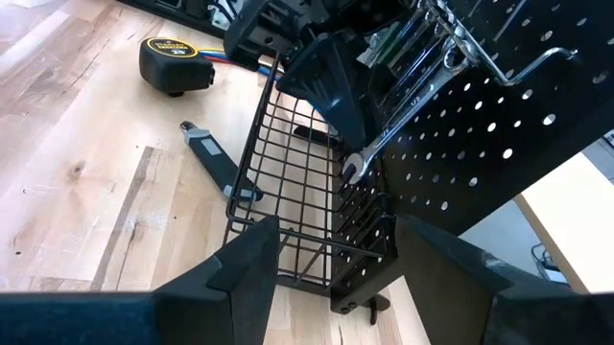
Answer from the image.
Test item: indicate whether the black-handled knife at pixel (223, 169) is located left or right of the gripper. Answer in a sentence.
To bring the tool in line with the black-handled knife at pixel (223, 169), nudge it left.
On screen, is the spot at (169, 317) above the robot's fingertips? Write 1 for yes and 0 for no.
0.
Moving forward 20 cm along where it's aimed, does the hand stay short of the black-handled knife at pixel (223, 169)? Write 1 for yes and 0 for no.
1
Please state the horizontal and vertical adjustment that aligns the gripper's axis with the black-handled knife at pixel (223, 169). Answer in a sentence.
It's 11.2 cm to the left and 6.9 cm down in the gripper's frame.
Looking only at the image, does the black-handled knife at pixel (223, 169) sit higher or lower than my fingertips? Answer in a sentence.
The black-handled knife at pixel (223, 169) is higher in the image.
